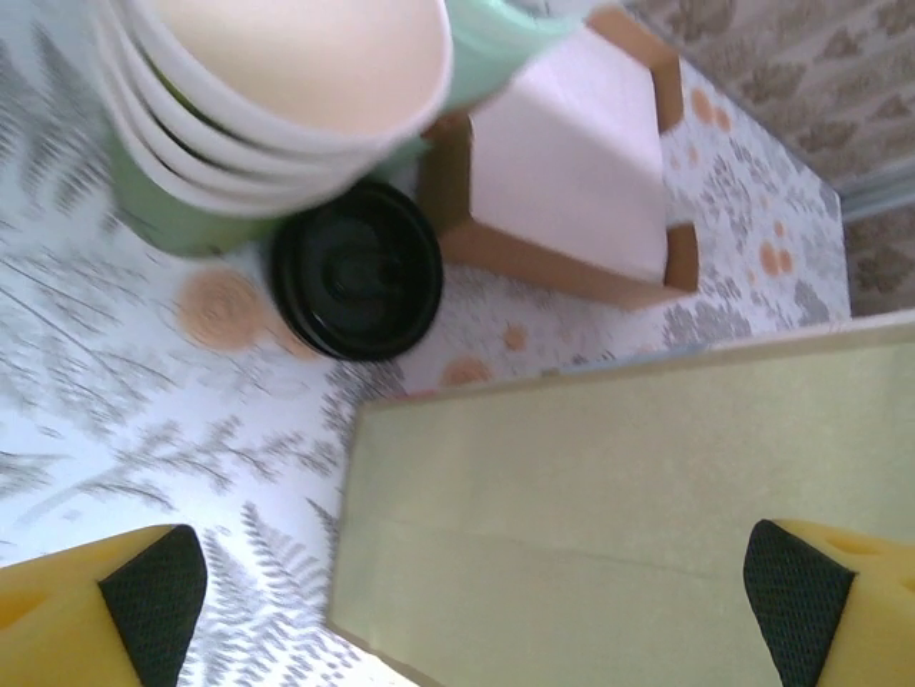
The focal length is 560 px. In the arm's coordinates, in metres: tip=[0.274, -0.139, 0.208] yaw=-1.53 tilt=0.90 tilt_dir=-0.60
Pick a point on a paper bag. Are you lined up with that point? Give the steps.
Paper bag: pixel (545, 533)
Spot straight below the gripper: (205, 504)
Error right in the picture ~ 0.076 m
Error up in the picture ~ -0.007 m
Picture right, in the arm's axes = (cos(yaw), sin(yaw)) = (cos(-1.53), sin(-1.53)) = (0.041, -0.999)
Picture up, in the arm's axes = (-sin(yaw), cos(yaw)) = (0.999, 0.041)
Move = error right * picture right + error up * picture up = 0.076 * (0.041, -0.999) + (-0.007) * (0.999, 0.041) = (-0.004, -0.076) m
Goal = tip + move = (0.274, -0.139) + (-0.004, -0.076) = (0.270, -0.215) m
Distance to move = sqrt((-0.004)**2 + (-0.076)**2) = 0.076 m
Lined up (within 0.02 m)? 0.076 >= 0.02, so no
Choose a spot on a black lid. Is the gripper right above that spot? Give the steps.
Black lid: pixel (358, 275)
Spot straight below the gripper: (205, 504)
Error right in the picture ~ 0.059 m
Error up in the picture ~ 0.112 m
Picture right, in the arm's axes = (cos(yaw), sin(yaw)) = (cos(-1.53), sin(-1.53)) = (0.041, -0.999)
Picture up, in the arm's axes = (-sin(yaw), cos(yaw)) = (0.999, 0.041)
Move = error right * picture right + error up * picture up = 0.059 * (0.041, -0.999) + 0.112 * (0.999, 0.041) = (0.114, -0.054) m
Goal = tip + move = (0.274, -0.139) + (0.114, -0.054) = (0.388, -0.193) m
Distance to move = sqrt(0.114**2 + (-0.054)**2) = 0.126 m
Lined up (within 0.02 m)? 0.126 >= 0.02, so no
